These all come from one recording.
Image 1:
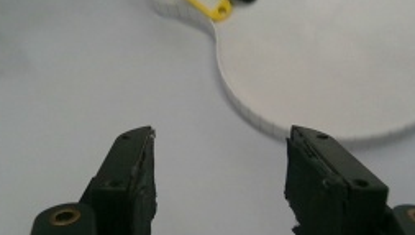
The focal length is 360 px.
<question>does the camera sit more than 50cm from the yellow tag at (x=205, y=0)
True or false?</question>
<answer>False.</answer>
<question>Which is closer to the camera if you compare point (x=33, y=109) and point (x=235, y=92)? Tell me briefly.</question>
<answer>Going with point (x=235, y=92).</answer>
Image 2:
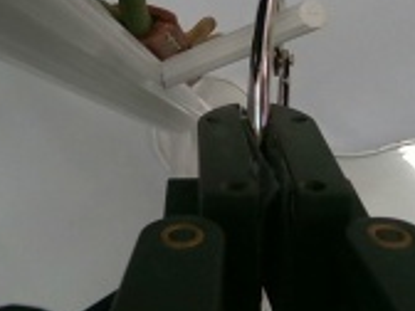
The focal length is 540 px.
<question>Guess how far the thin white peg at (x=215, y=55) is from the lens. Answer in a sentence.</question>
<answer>That's 12.3cm.</answer>
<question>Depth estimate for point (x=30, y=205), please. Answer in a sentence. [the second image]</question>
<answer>It's about 30.6cm away.</answer>
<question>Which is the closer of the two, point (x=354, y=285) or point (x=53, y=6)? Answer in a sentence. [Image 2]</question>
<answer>Pretty sure it's point (x=354, y=285).</answer>
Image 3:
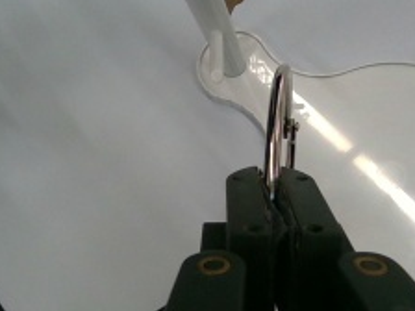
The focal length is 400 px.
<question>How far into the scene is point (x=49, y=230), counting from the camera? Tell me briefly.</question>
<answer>34.8cm from the camera.</answer>
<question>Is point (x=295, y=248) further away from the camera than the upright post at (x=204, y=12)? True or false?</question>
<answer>False.</answer>
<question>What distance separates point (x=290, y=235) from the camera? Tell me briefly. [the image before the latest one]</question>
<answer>Roughly 8.1cm from the viewpoint.</answer>
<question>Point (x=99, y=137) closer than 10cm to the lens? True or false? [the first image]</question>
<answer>False.</answer>
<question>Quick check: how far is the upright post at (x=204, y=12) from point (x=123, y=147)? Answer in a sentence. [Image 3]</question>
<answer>They're about 15.0cm apart.</answer>
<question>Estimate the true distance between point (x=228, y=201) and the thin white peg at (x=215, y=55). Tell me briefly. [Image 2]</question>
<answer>approx 5.1cm</answer>
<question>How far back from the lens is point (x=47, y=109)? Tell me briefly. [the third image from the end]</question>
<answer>29.5cm, roughly.</answer>
